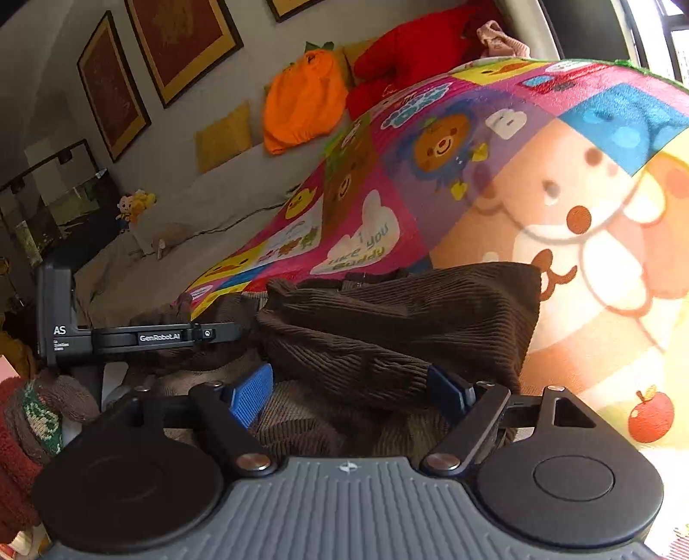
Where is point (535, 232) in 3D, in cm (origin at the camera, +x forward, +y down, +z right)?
(21.1, -4.4, 14.3)

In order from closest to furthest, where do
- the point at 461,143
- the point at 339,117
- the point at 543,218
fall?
the point at 543,218 < the point at 461,143 < the point at 339,117

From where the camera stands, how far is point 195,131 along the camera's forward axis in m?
1.457

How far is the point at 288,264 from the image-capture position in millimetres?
541

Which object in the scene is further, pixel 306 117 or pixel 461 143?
pixel 306 117

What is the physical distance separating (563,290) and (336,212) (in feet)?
1.408

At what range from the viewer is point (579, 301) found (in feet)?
0.549

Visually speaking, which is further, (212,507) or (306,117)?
(306,117)

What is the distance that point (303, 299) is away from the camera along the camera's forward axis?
0.249 meters

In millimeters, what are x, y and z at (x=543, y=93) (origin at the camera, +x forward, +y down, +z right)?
(233, -199, 198)

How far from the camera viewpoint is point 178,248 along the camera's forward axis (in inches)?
54.57

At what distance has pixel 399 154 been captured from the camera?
1.299 ft

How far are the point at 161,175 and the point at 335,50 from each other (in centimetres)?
142.0

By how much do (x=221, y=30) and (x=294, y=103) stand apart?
67.4 centimetres

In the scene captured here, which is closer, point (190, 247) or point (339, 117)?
point (339, 117)

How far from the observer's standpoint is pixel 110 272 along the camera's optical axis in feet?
5.627

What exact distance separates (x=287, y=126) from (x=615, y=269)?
3.659 ft

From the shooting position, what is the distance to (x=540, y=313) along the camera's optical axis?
0.628 feet

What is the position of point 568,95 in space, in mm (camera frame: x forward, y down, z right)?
(206, -183, 207)

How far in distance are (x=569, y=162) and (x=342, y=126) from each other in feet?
2.992

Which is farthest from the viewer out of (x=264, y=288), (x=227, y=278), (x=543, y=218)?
(x=227, y=278)

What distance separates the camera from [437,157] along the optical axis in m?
0.328

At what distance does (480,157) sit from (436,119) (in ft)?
0.387
